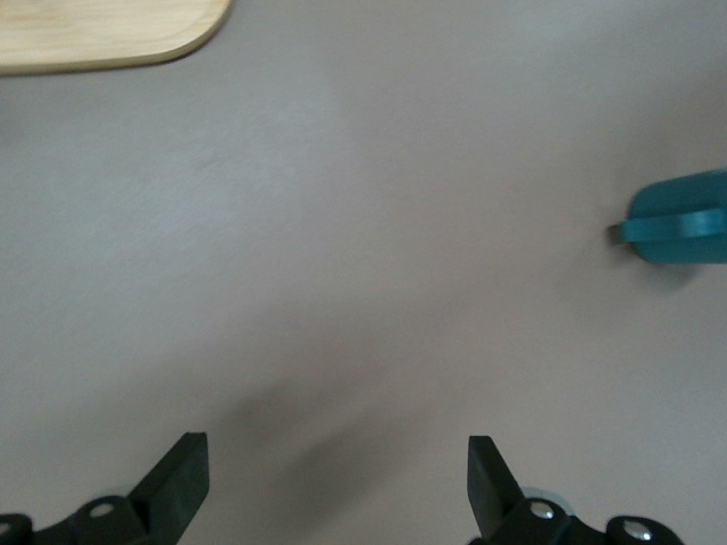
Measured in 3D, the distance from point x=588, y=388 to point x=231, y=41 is 0.390 m.
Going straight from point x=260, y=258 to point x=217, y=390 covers 0.090 m.
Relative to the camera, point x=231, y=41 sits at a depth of 0.286 m.
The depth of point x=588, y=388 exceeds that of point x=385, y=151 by 0.061 m.
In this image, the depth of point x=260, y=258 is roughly 0.292 m.
